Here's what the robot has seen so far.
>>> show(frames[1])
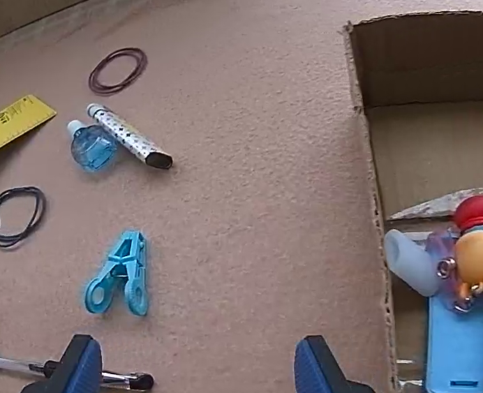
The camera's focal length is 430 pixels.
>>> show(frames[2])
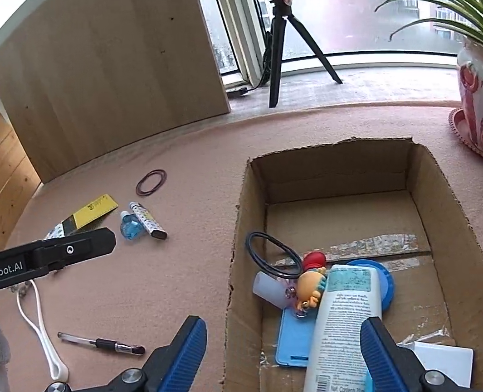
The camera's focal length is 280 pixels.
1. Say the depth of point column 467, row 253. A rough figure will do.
15 centimetres
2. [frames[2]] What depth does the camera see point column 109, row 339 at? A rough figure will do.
25 centimetres
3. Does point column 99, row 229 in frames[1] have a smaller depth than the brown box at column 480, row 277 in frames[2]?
no
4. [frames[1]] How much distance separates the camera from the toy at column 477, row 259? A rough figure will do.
16 centimetres
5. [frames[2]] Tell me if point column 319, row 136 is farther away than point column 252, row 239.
yes
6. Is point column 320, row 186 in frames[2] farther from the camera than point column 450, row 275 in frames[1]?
yes
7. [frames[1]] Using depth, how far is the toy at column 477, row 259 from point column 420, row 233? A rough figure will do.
4 centimetres
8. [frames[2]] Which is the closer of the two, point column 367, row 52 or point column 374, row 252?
point column 374, row 252
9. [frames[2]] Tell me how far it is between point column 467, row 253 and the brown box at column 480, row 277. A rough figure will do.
2 centimetres
